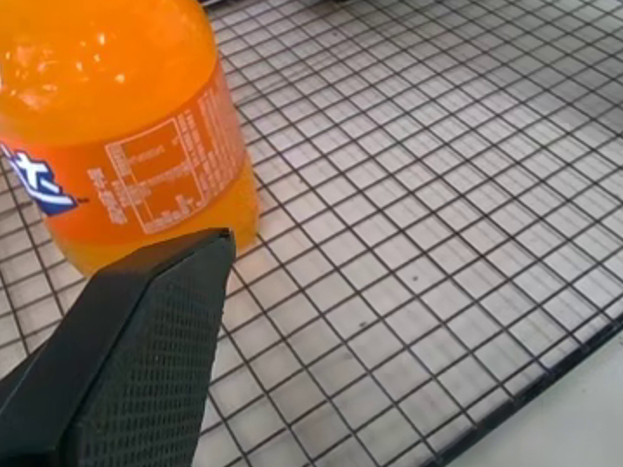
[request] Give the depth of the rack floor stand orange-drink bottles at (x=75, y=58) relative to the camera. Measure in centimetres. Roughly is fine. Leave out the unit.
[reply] 17
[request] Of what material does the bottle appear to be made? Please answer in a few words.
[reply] Clear plastic
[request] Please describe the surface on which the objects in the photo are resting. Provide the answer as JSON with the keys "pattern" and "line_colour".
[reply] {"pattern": "grid", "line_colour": "black"}
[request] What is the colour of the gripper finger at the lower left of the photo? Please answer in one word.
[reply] Black
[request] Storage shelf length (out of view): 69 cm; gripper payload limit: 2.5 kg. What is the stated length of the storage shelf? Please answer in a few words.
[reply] 69 cm
